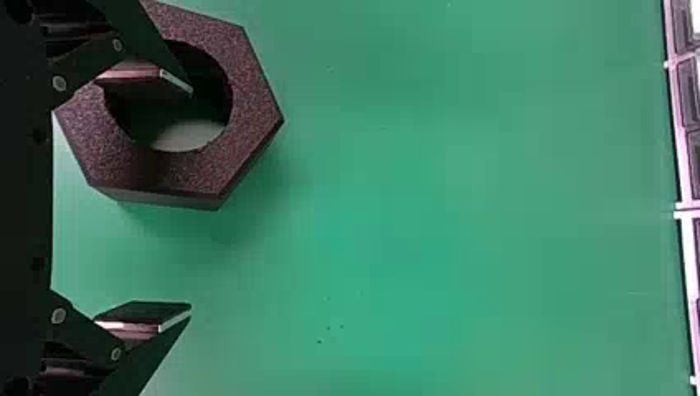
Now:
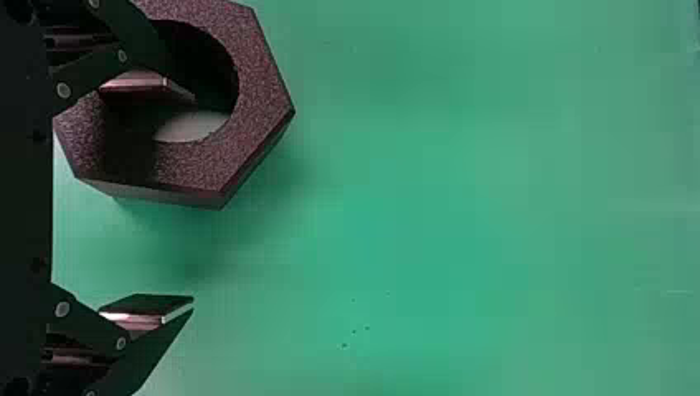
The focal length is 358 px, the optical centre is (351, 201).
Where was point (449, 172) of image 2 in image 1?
[430, 174]
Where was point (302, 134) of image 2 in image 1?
[293, 139]
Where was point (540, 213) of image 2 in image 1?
[515, 213]
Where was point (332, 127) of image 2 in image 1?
[320, 133]
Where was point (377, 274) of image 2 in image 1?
[362, 270]
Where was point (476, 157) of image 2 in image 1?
[455, 161]
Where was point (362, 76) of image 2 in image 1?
[348, 85]
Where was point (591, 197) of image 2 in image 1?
[563, 198]
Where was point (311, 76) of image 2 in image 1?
[300, 84]
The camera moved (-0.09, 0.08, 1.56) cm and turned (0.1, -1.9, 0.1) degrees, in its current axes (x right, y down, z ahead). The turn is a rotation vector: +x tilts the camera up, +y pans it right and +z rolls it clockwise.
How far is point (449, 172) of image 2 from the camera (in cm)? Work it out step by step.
Same point in image 1: (430, 174)
Lens distortion: small
Without the rotation = (430, 174) rotated by (-0.1, 1.9, -0.1) degrees = (442, 174)
Disparity in x = 442 - 449 = -7 px, too small to triangulate
Depth: about 24.4 cm
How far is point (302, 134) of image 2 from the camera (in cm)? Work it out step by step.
Same point in image 1: (293, 139)
Lens distortion: small
Without the rotation = (293, 139) rotated by (-0.1, 1.9, -0.1) degrees = (305, 140)
Disparity in y = 140 - 134 = 6 px, too small to triangulate
Depth: about 21.4 cm
